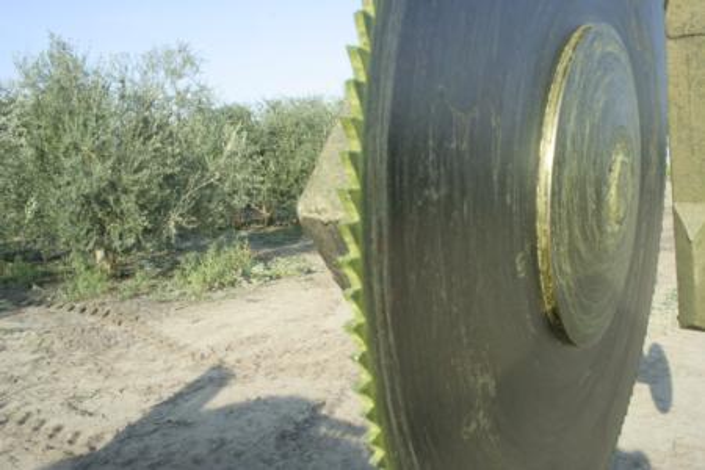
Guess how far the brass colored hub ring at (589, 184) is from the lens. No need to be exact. 0.76 m.
